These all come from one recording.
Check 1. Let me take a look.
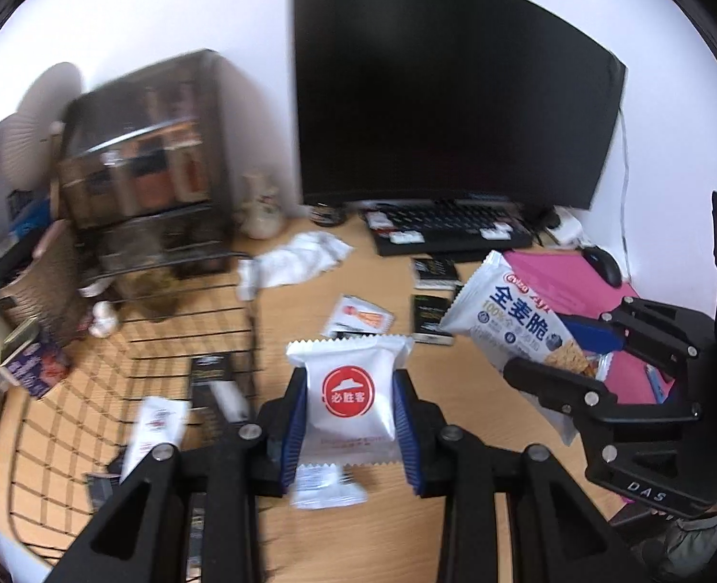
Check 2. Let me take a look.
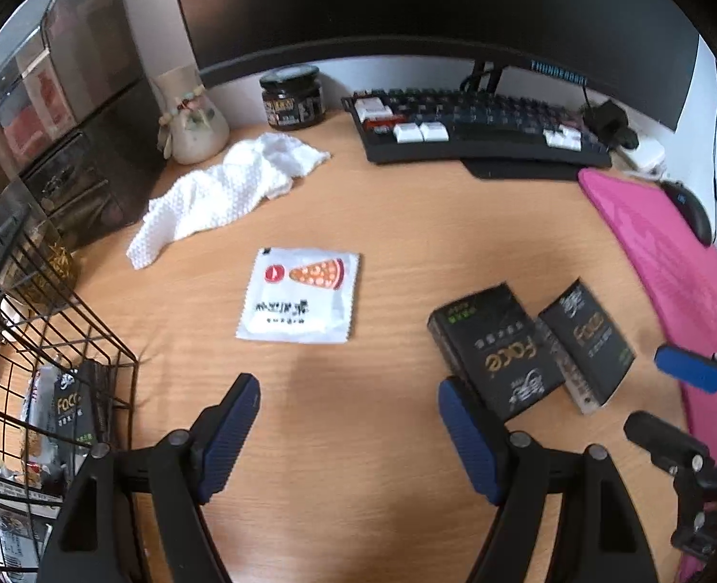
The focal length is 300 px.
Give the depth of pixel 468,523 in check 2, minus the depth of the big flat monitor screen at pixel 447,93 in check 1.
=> -187 mm
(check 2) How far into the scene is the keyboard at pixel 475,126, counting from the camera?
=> about 223 mm
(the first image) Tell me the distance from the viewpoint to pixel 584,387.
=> about 95 mm
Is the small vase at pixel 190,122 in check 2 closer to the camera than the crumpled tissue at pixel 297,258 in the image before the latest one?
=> yes
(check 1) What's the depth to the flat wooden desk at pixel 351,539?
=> about 172 mm
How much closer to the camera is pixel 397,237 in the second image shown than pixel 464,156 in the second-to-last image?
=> 159 mm
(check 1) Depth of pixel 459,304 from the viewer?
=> about 139 mm
